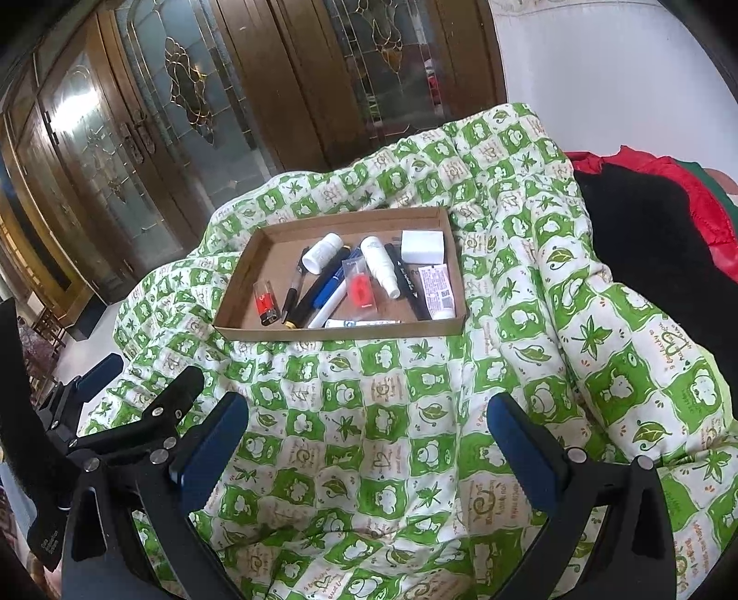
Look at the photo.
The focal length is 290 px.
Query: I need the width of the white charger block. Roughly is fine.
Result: 6 centimetres
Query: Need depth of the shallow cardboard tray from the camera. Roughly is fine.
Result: 45 centimetres
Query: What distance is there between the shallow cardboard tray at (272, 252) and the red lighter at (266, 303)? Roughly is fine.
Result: 13 centimetres
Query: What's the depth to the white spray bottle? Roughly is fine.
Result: 34 centimetres
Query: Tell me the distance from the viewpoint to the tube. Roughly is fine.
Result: 33 centimetres
